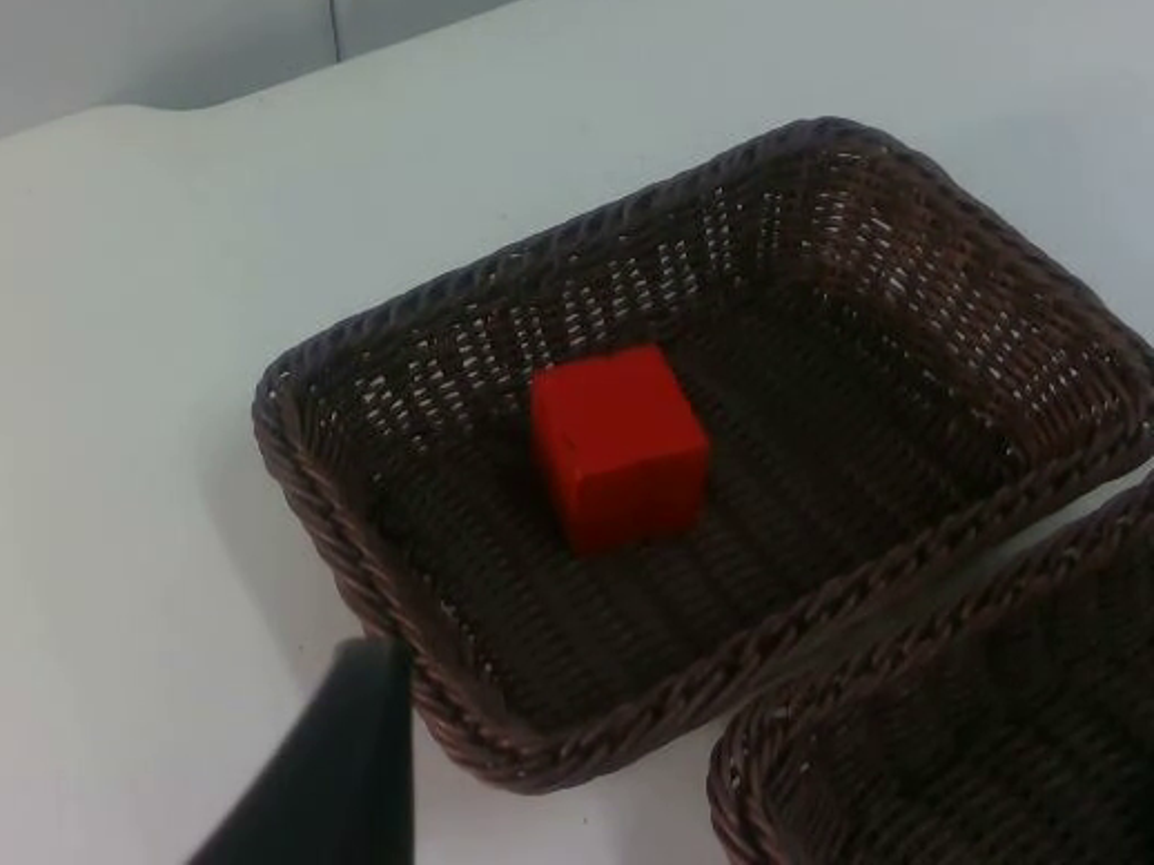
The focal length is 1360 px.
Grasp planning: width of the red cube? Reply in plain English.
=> Roughly 5.9cm.
